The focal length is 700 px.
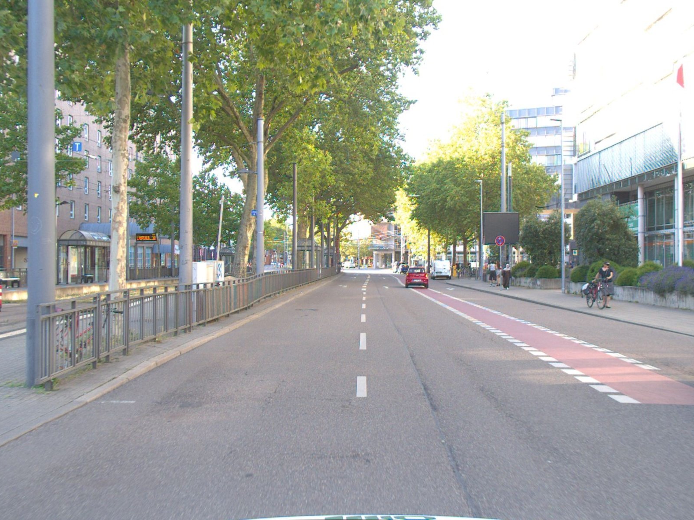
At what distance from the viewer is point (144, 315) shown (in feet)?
37.8

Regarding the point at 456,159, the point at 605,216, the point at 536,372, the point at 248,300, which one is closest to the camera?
the point at 536,372

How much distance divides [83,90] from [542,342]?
9496mm

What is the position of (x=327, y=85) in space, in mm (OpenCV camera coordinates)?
(-352, -3031, 12755)

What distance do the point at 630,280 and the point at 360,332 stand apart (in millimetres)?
17268

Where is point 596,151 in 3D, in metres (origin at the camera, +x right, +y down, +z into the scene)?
(19.34, -8.05, 54.40)

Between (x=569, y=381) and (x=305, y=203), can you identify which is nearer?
(x=569, y=381)

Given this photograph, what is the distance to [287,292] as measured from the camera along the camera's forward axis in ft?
104

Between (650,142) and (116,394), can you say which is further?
(650,142)

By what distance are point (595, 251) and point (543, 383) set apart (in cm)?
2601

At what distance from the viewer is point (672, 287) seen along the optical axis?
24065mm

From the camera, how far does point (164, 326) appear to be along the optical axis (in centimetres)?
1258

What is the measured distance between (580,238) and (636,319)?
14.4 metres

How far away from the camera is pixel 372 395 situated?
7.96 m

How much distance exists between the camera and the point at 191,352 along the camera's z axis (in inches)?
454

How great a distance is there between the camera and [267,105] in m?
38.5

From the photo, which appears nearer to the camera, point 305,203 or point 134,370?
point 134,370

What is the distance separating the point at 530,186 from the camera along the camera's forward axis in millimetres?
78949

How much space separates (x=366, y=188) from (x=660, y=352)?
49044 mm

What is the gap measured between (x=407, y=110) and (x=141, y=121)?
1386 centimetres

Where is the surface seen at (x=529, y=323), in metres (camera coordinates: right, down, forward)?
(4.85, 1.61, 18.62)

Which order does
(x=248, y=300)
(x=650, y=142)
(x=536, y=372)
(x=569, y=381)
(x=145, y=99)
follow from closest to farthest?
(x=569, y=381), (x=536, y=372), (x=145, y=99), (x=248, y=300), (x=650, y=142)

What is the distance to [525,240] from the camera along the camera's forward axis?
145 ft
